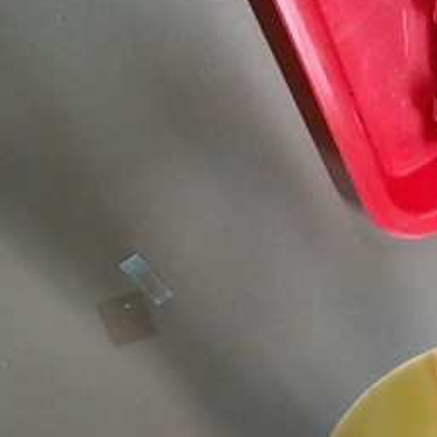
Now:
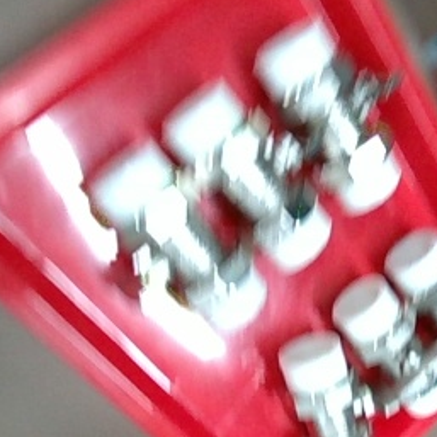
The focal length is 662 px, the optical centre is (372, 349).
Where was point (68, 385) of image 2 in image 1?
out of view
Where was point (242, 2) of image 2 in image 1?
out of view
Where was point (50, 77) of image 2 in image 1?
out of view
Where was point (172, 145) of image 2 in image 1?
out of view
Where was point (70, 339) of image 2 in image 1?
out of view
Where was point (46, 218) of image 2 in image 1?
out of view
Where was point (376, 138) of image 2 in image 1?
out of view
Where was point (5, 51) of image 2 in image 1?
out of view
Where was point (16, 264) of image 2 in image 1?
out of view
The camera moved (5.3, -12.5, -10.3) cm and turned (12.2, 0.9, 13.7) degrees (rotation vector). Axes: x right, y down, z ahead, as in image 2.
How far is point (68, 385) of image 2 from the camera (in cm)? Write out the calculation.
Same point in image 1: out of view, so can't triangulate
Depth by eye ~ 37.5 cm
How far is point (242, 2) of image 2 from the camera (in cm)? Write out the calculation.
Same point in image 1: out of view, so can't triangulate
Depth by eye ~ 35.9 cm
